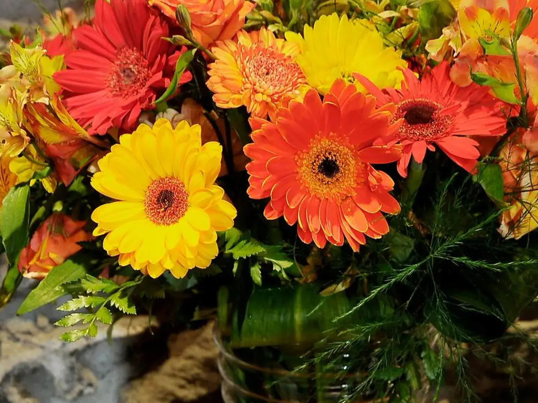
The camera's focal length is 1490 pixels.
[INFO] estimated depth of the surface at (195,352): 1.45 meters.
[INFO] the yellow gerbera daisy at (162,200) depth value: 0.93 meters.
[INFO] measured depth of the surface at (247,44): 0.94 meters.
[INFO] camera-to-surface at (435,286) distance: 0.96 meters.
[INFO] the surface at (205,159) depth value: 0.92 meters.
